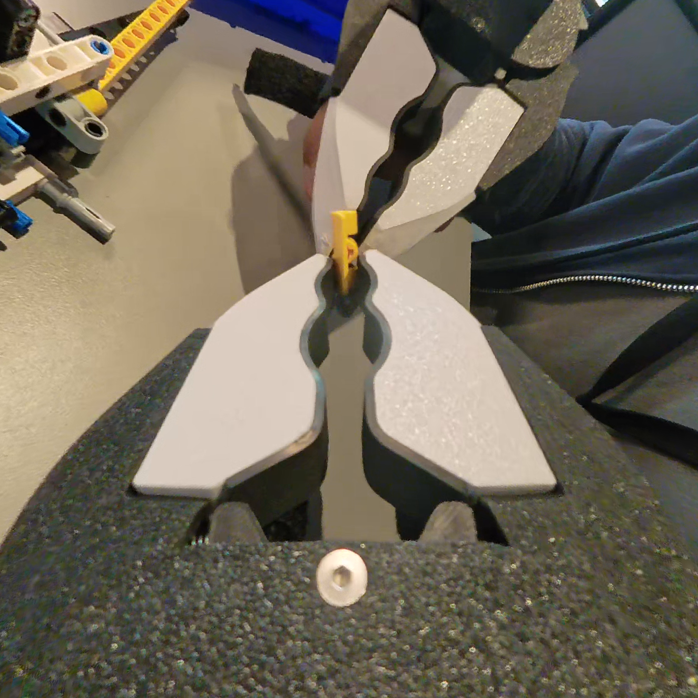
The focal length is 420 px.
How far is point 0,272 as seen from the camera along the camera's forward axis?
0.118 meters

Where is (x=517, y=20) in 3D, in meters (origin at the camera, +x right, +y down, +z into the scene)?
(0.064, -0.125, 0.144)

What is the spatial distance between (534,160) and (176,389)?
1.069 ft

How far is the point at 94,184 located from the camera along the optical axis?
0.466 feet

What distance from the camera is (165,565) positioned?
5.5 cm

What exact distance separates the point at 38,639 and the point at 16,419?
8.4 cm

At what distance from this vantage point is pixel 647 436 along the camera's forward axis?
0.707 feet

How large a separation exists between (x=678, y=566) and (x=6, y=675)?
0.254ft

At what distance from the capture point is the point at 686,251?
24.1cm

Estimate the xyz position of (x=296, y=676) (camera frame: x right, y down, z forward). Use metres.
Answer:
(-0.005, 0.032, 0.048)

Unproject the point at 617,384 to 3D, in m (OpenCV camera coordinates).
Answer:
(0.148, 0.016, 0.240)

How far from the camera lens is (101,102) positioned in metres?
0.119

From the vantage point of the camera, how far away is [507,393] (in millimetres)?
81

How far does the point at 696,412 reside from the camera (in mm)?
206

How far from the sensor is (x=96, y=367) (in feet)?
0.423

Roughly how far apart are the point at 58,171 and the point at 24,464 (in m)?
0.093
